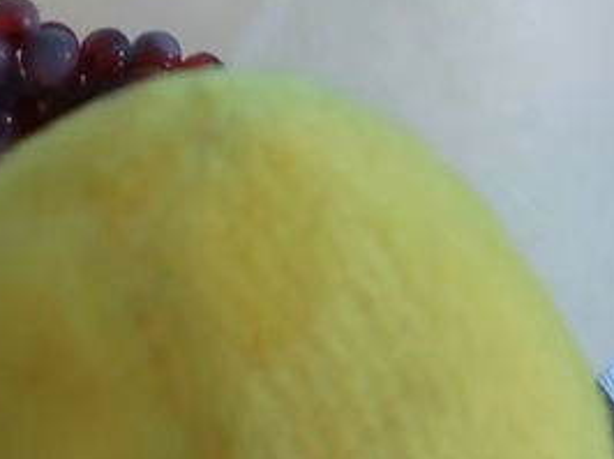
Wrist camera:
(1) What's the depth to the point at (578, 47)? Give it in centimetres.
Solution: approx. 83.8 centimeters
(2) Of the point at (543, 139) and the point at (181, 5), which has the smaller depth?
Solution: the point at (181, 5)
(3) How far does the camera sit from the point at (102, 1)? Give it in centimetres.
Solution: approx. 54.3 centimeters
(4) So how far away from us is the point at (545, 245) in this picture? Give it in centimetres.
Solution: approx. 75.7 centimeters
